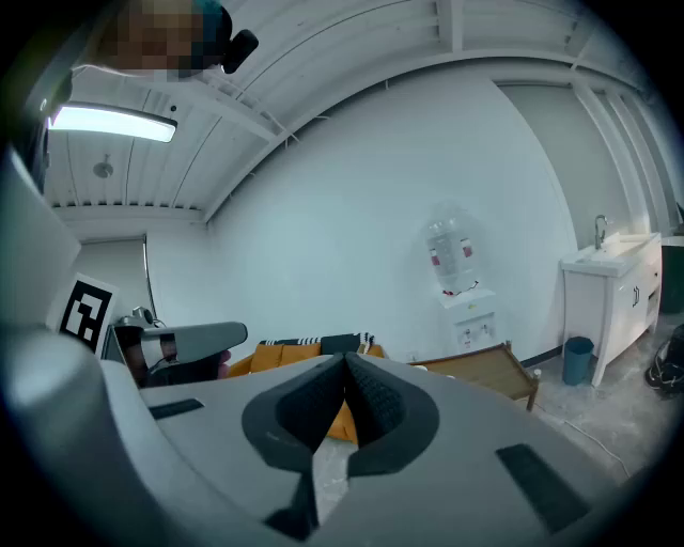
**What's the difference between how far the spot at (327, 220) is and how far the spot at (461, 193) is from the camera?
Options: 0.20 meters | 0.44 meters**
0.44 meters

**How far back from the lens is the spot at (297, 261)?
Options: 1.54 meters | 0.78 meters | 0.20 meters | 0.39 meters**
1.54 meters

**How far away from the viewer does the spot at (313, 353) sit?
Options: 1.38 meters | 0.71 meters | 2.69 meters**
1.38 meters

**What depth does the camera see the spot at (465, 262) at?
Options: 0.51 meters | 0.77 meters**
0.77 meters

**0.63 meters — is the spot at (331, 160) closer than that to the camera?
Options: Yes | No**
No

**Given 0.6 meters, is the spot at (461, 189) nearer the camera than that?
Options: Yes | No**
No

